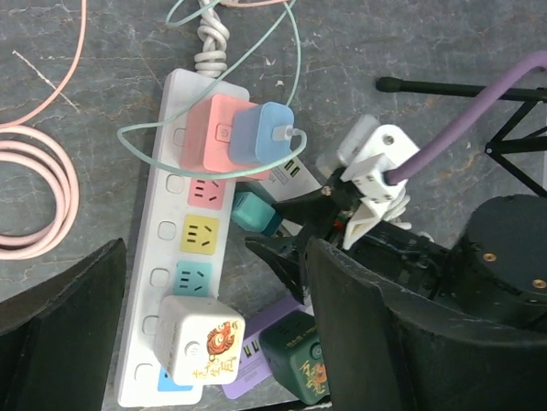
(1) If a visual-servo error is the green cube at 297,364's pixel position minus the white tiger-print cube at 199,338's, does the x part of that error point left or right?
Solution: right
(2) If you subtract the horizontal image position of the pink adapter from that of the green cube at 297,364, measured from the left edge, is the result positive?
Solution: yes
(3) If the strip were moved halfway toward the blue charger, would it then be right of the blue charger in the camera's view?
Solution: no
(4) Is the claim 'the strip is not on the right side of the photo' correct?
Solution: yes
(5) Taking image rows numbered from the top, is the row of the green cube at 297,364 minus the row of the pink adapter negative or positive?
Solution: positive
